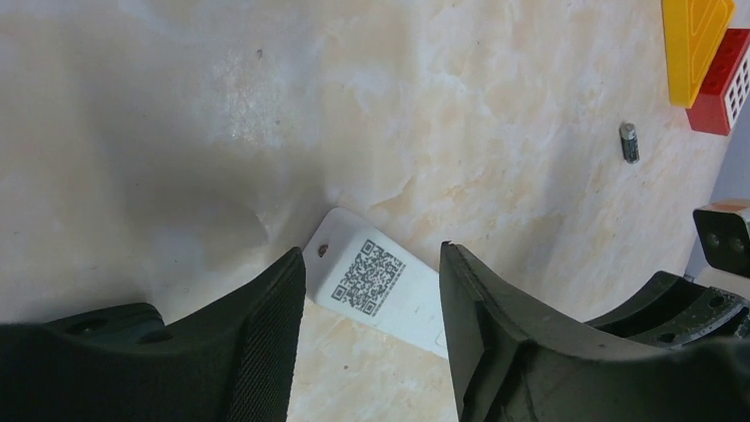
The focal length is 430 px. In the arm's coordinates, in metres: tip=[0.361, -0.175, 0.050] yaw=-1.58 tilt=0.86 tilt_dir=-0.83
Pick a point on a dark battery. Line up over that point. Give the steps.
Dark battery: at (626, 129)
Where the gripper would land: (353, 242)
Error right in the picture ≈ 0.273 m
Error up in the picture ≈ 0.011 m
Picture right, in the arm's axes = (cos(yaw), sin(yaw)) = (cos(-1.58), sin(-1.58)) = (-0.009, -1.000)
Picture up, in the arm's axes = (-sin(yaw), cos(yaw)) = (1.000, -0.009)
Move = error right × picture right + error up × picture up = 0.273 × (-0.009, -1.000) + 0.011 × (1.000, -0.009) = (0.009, -0.273) m
Target = tip + move = (0.361, -0.175) + (0.009, -0.273) = (0.370, -0.448) m
Length of the move = √(0.009² + (-0.273)²) = 0.273 m
Lined up already (within 0.02 m)? 0.273 ≥ 0.02, so no
